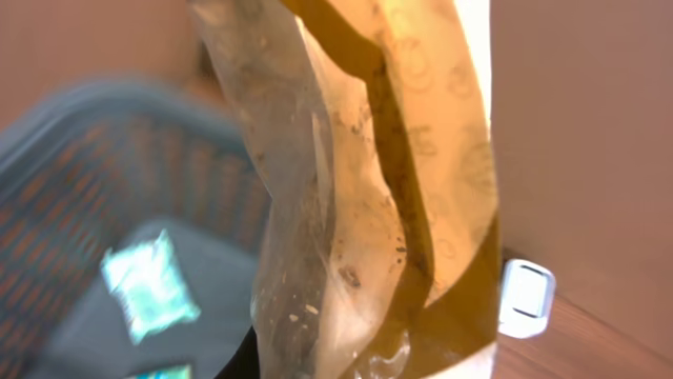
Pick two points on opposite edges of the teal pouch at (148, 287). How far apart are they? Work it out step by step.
Physical span ≈ 12.4 cm
Opposite edges: (131, 246), (166, 328)
Span in pixels = sqrt((166 - 131)^2 + (328 - 246)^2) = 89 px
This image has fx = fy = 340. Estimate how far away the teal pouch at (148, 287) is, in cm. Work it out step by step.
Depth = focal length * physical span / span in pixels = 340 * 12.4 / 89 = 47.4 cm
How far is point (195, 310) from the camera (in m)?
0.473
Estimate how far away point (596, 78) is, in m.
0.389
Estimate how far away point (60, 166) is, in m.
0.316
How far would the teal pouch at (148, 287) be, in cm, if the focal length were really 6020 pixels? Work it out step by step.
Depth = focal length * physical span / span in pixels = 6020 * 12.4 / 89 = 838.7 cm
